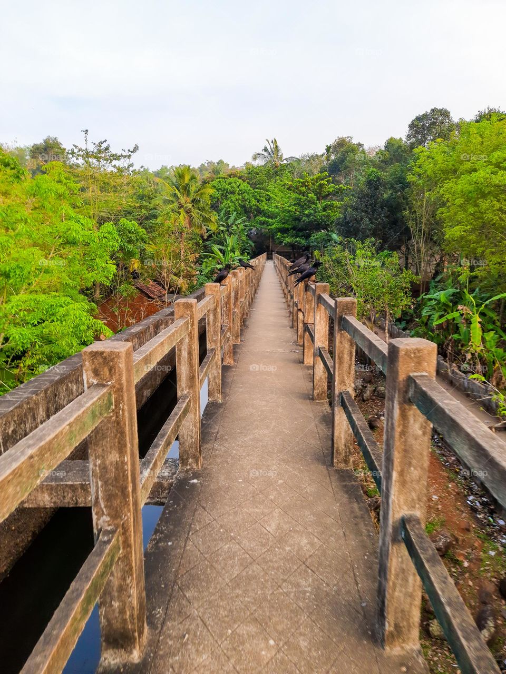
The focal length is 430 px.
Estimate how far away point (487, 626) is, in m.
2.949
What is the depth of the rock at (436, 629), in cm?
235.5
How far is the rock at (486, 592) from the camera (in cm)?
342.2
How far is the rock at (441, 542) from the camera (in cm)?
385.0
